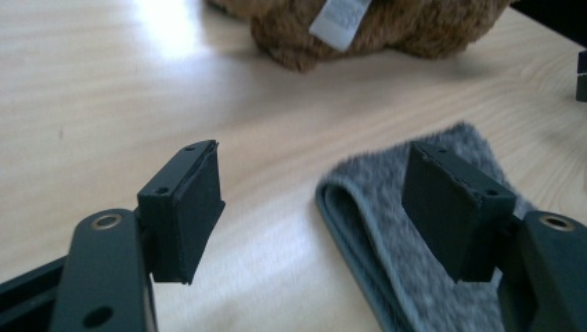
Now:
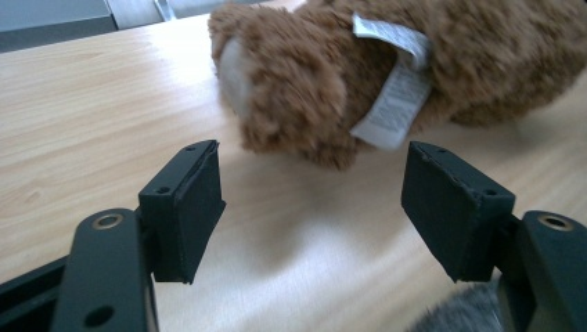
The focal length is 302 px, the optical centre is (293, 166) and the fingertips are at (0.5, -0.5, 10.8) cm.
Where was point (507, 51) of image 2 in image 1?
out of view
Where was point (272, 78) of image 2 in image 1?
out of view
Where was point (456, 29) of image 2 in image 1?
out of view
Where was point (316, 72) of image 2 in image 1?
out of view
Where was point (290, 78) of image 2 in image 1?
out of view
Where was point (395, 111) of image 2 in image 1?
[346, 9]
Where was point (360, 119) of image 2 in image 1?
[317, 15]
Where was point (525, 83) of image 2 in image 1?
[457, 6]
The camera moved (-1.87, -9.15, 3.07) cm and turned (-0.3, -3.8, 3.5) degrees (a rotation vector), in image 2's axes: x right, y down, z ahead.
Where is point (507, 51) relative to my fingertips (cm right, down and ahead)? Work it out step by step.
Match in image 1: out of view, so can't triangulate
Depth by eye ~ 17.8 cm
Right of the camera ~ 12.8 cm
Down from the camera ~ -6.8 cm
From the fingertips = (right, down, depth) - fingertips = (12.8, -6.8, 17.8) - (0.5, -0.5, 10.8) = (12.3, -6.3, 7.0) cm
If I closed now, would that point be between the fingertips? no
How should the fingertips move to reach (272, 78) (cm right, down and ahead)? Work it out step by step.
Match in image 1: out of view, so can't triangulate
Depth by eye ~ 15.7 cm
Right of the camera = (x - centre x) * depth / focal length = (272 - 293) * 15.7 / 302 = -1.1 cm
Down from the camera = (y - centre y) * depth / focal length = (78 - 166) * 15.7 / 302 = -4.6 cm
From the fingertips = (right, down, depth) - fingertips = (-1.1, -4.6, 15.7) - (0.5, -0.5, 10.8) = (-1.6, -4.1, 4.9) cm
If I closed now, would that point be between the fingertips? no
